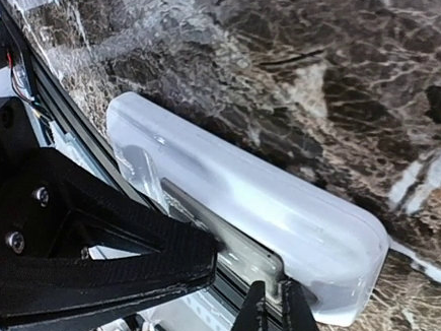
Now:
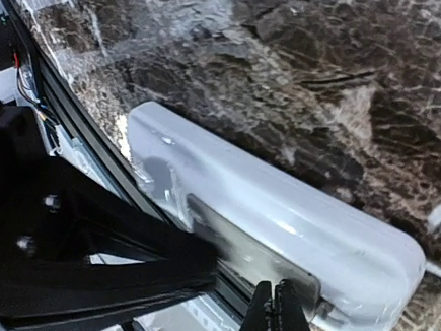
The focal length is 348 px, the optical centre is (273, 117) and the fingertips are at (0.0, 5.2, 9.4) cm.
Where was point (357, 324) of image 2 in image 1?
[327, 304]
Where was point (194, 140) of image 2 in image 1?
[168, 127]
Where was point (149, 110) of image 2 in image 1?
[127, 99]
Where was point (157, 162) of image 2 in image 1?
[135, 150]
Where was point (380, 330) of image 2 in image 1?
[351, 310]
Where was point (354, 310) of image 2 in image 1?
[322, 289]
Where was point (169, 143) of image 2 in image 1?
[145, 131]
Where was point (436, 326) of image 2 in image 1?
[410, 307]
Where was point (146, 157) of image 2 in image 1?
[125, 145]
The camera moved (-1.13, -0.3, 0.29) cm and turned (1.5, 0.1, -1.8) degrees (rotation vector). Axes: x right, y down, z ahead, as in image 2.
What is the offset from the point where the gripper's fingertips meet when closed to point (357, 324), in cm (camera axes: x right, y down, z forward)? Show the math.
Match in image 1: (327, 304)
Lens distortion: too large to triangulate
Estimated depth: about 8.7 cm
Right of the camera: about 2.4 cm
Down from the camera: about 6.0 cm
Offset = (right, down, depth) - fingertips = (2.4, 6.0, 8.7) - (0.0, 5.2, 9.4) = (2.4, 0.8, -0.7) cm
Between the fingers? maybe
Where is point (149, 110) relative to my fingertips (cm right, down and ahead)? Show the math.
Match in image 1: (127, 99)
Lens distortion: too large to triangulate
Estimated depth: about 14.0 cm
Right of the camera: about -5.2 cm
Down from the camera: about -0.3 cm
Offset = (right, down, depth) - fingertips = (-5.2, -0.3, 14.0) - (0.0, 5.2, 9.4) = (-5.2, -5.5, 4.6) cm
Between the fingers? no
